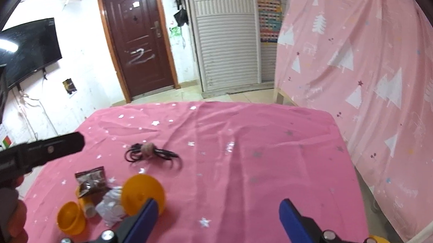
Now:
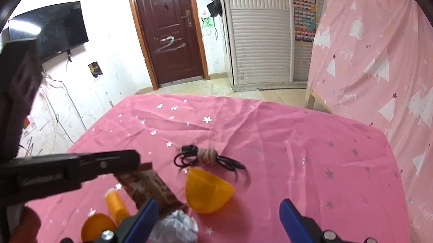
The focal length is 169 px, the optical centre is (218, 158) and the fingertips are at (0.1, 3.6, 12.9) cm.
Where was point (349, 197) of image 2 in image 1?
[279, 173]
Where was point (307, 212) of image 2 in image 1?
[229, 188]
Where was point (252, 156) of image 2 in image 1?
[187, 147]
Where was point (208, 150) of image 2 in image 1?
[147, 145]
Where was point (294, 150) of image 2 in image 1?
[224, 139]
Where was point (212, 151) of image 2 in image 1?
[151, 145]
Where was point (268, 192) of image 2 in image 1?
[196, 174]
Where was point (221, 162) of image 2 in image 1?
[160, 154]
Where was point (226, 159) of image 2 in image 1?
[164, 151]
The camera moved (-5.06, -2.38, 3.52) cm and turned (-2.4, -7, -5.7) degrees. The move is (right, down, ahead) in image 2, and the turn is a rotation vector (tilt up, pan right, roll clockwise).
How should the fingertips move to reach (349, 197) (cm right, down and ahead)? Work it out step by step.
Same point in image 1: (279, 173)
Lens distortion: too large to triangulate
Depth by eye ≈ 13.0 cm
Right of the camera ≈ 13.4 cm
Down from the camera ≈ 4.1 cm
Offset = (right, down, depth) − fingertips = (13.4, 4.1, 13.0) − (0.1, 3.6, 12.9) = (13.3, 0.5, 0.1) cm
If I closed now, would that point be between the fingertips? no
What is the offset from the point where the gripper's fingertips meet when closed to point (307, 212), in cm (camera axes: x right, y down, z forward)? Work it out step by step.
Same point in image 1: (229, 188)
Lens distortion: too large to triangulate
Depth by eye ≈ 13.0 cm
Right of the camera ≈ 8.0 cm
Down from the camera ≈ 4.9 cm
Offset = (right, down, depth) − fingertips = (8.0, 4.9, 13.0) − (0.1, 3.6, 12.9) = (7.9, 1.3, 0.1) cm
If I closed now, would that point be between the fingertips? no
